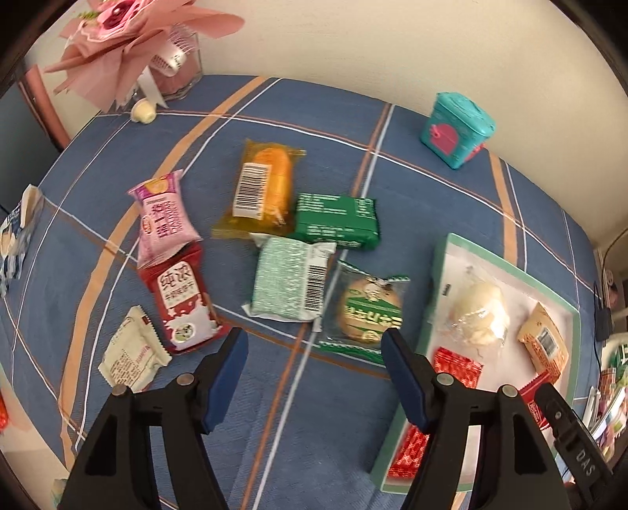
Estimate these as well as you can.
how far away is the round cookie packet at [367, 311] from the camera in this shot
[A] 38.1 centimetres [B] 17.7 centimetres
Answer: B
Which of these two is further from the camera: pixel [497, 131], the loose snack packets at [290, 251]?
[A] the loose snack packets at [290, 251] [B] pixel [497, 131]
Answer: B
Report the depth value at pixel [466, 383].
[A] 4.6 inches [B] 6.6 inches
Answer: B
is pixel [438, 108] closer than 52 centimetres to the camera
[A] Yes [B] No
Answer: A
